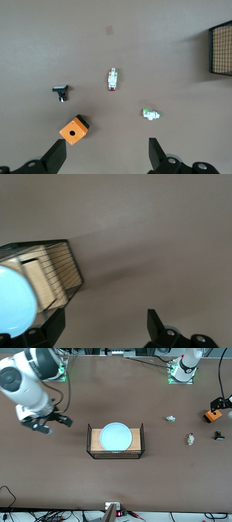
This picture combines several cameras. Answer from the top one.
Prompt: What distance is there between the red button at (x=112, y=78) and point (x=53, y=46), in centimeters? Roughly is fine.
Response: 25cm

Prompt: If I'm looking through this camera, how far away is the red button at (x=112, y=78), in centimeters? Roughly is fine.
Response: 50cm

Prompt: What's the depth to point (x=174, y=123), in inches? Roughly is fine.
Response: 22in

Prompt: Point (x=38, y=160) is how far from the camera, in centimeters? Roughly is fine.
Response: 11cm

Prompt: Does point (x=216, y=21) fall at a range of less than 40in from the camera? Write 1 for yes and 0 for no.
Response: 1

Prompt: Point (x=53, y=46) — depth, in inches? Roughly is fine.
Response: 20in

